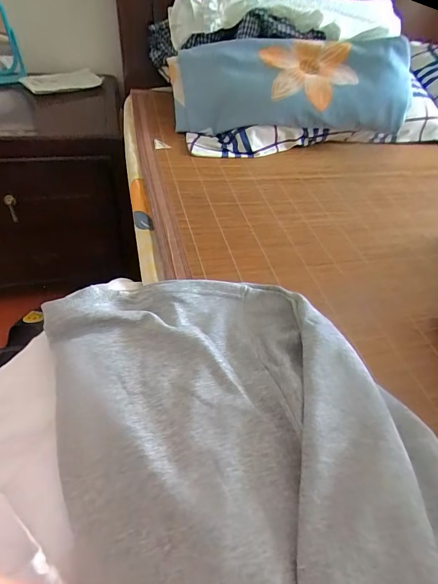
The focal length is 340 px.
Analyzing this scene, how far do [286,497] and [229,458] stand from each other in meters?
0.056

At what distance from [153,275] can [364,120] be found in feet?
1.822

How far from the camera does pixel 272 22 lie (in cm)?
67.7

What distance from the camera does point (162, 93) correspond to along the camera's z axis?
88.6 cm

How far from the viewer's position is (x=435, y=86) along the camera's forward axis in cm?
89.7

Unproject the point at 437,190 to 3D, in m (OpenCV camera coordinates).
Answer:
(0.437, -0.203, 0.686)

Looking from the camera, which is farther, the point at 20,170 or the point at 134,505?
the point at 20,170

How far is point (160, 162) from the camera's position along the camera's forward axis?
0.656 metres

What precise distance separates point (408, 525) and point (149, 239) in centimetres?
43.9

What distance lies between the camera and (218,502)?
27.1 cm

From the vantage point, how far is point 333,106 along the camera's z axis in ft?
2.254

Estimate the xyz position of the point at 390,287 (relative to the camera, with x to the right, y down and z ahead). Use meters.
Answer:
(0.244, -0.007, 0.489)

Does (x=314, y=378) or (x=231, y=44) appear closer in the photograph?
(x=314, y=378)

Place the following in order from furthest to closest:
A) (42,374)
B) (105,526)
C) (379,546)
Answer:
(42,374) → (105,526) → (379,546)

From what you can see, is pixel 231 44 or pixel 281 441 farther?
pixel 231 44

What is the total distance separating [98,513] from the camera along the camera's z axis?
11.27 inches

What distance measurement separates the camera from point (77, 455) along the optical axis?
31.3 cm

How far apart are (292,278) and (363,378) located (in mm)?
191

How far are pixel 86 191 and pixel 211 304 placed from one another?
566 millimetres

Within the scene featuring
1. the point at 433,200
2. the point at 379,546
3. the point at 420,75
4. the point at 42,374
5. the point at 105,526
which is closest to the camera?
the point at 379,546

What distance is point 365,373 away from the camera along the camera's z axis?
33.2cm

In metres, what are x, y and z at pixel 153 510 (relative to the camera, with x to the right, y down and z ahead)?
(-0.053, 0.177, 0.278)

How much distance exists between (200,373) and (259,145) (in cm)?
55.0
